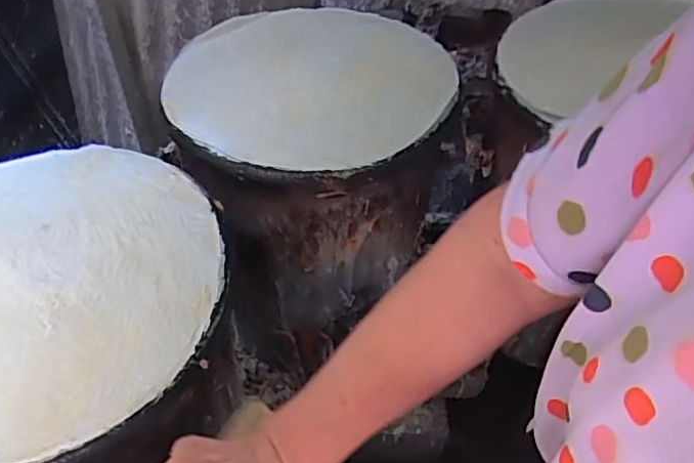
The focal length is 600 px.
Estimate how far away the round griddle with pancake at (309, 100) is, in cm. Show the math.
Endpoints: (160, 89), (458, 89)
Actual span ≈ 38.9 cm
Span in pixels = 458 − 160 = 298 px
Distance from the camera = focal length × actual span / span in pixels = 600 × 38.9 / 298 = 78.3 cm
